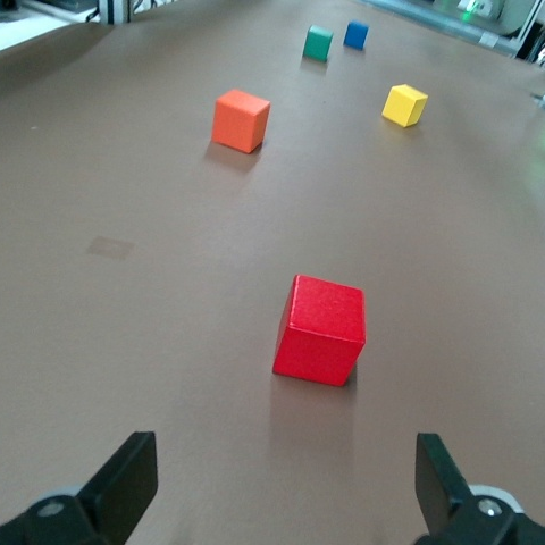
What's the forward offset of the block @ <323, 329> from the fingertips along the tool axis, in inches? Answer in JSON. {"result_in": 4.2}
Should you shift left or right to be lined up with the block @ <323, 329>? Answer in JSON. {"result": "right"}
